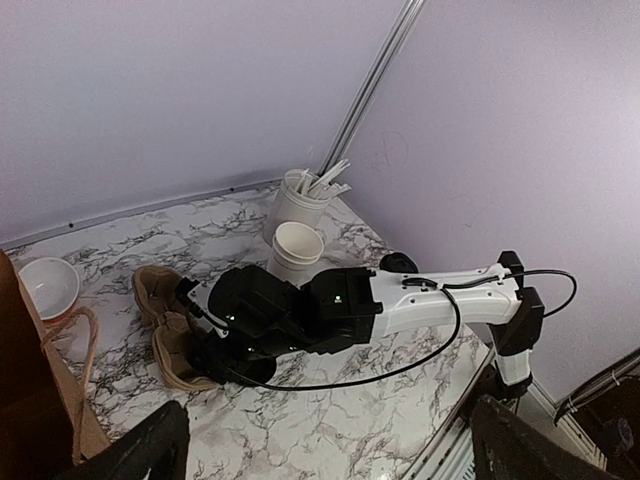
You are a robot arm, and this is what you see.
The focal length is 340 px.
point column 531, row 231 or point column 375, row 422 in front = point column 375, row 422
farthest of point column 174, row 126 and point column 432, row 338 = point column 432, row 338
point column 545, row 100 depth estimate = 0.603 m
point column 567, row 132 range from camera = 0.591 m
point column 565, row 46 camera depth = 0.528 m
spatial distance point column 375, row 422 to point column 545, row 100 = 0.757 m
